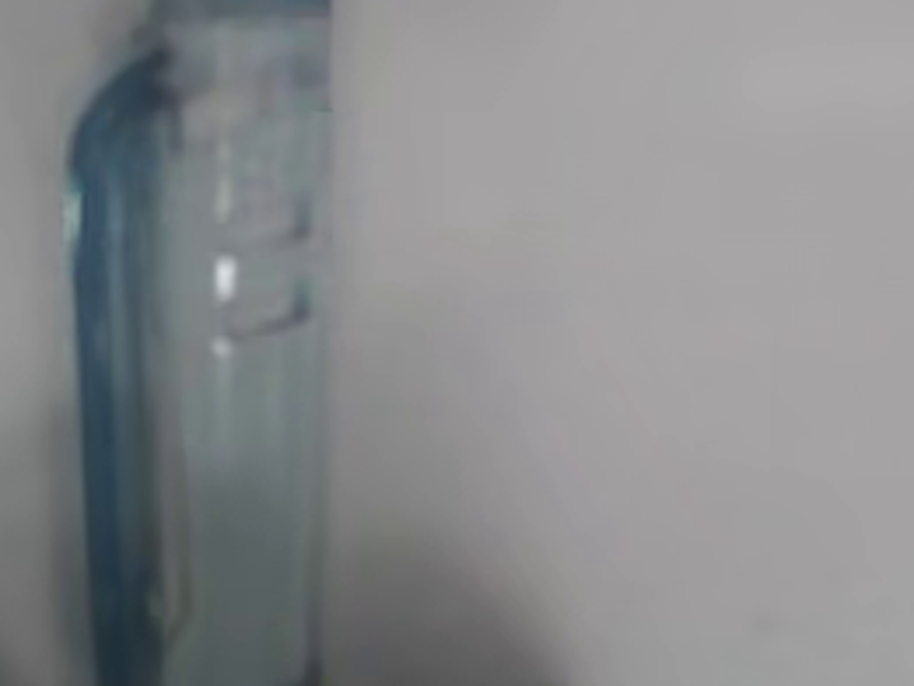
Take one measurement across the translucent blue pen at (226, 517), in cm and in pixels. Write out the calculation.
Real span ≈ 1.4 cm
Opposite edges: (89, 516), (320, 518)
Apparent span = √((320 − 89)² + (518 − 516)²) = 231 px
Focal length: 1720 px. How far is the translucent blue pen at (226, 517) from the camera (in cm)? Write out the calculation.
Depth = focal length × real span / apparent span = 1720 × 1.4 / 231 = 10.4 cm
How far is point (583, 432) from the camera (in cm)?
11.1
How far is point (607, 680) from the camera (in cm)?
11.7
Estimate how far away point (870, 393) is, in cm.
11.2
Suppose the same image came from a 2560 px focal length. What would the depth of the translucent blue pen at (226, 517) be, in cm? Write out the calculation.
Depth = focal length × real span / apparent span = 2560 × 1.4 / 231 = 15.5 cm
